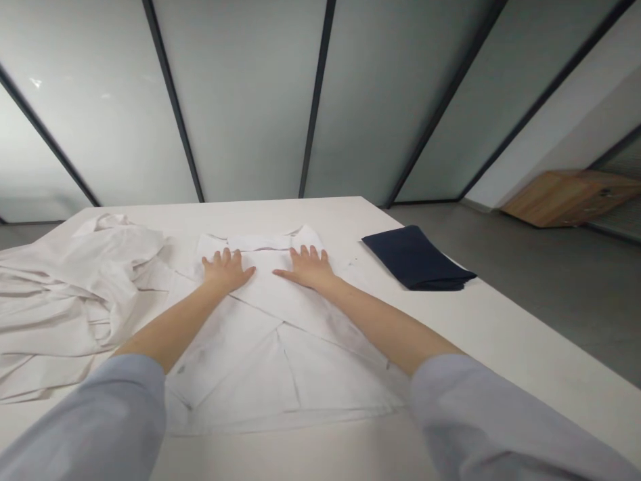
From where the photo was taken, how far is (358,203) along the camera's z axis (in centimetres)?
94.3

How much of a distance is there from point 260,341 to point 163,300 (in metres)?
0.234

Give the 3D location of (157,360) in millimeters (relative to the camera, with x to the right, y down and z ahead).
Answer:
(-213, 215, 234)

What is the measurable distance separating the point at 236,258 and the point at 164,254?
225 mm

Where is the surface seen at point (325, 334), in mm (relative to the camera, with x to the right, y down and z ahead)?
(6, 223, 395)

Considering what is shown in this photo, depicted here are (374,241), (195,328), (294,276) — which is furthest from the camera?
(374,241)

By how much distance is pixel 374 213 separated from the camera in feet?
2.902

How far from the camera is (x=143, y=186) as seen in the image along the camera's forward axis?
1.570 meters

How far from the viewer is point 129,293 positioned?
0.323m

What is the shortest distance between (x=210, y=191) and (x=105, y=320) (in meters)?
1.905

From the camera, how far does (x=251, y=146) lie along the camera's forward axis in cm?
165.0

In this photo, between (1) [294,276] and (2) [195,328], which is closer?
(2) [195,328]

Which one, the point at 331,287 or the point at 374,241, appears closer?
the point at 331,287

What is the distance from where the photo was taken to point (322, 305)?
45.2 cm

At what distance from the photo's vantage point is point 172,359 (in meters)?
0.254

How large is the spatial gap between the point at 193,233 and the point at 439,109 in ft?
7.202

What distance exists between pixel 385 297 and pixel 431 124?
2133 millimetres

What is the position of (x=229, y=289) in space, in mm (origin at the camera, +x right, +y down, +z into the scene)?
(-184, 134, 401)

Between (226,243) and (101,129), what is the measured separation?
1.803m

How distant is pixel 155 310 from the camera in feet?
1.131

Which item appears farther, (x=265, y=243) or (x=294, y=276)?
(x=265, y=243)

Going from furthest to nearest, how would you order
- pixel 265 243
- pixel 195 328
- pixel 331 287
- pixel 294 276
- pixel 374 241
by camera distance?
pixel 374 241
pixel 265 243
pixel 294 276
pixel 331 287
pixel 195 328

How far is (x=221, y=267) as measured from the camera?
430 millimetres
